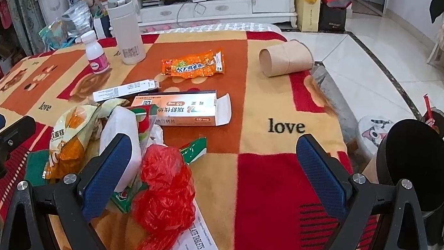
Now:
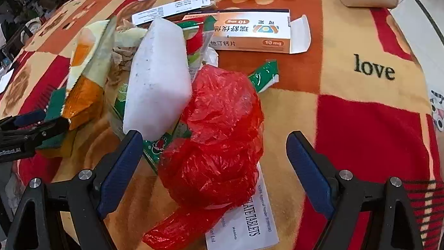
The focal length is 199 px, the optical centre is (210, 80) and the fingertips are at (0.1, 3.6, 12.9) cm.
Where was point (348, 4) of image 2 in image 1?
[269, 75]
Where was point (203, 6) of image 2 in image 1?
[150, 89]
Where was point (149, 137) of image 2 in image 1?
[116, 189]
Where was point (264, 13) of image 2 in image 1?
[196, 95]
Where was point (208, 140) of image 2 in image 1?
[159, 188]
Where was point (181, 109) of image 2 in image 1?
[137, 172]
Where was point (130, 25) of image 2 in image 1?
[92, 101]
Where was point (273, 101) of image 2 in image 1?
[204, 162]
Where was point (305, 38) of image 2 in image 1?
[228, 112]
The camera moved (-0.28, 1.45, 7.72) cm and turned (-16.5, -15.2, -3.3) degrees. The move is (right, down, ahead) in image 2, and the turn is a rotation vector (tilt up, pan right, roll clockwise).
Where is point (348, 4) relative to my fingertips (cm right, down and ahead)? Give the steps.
In image 1: (269, 75)
Lens distortion: too large to triangulate
Depth by eye: about 22.4 cm
Right of the camera: about 20.2 cm
Down from the camera: about -11.1 cm
Offset = (right, down, depth) - fingertips = (20.2, -11.1, 22.4) - (0.1, 3.6, 12.9) = (20.1, -14.7, 9.5) cm
Between the fingers? no
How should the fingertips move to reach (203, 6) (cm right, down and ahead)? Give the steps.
In image 1: (150, 89)
Lens distortion: too large to triangulate
Depth by eye: about 25.1 cm
Right of the camera: about -0.9 cm
Down from the camera: about -9.7 cm
Offset = (right, down, depth) - fingertips = (-0.9, -9.7, 25.1) - (0.1, 3.6, 12.9) = (-1.0, -13.3, 12.2) cm
Between the fingers? no
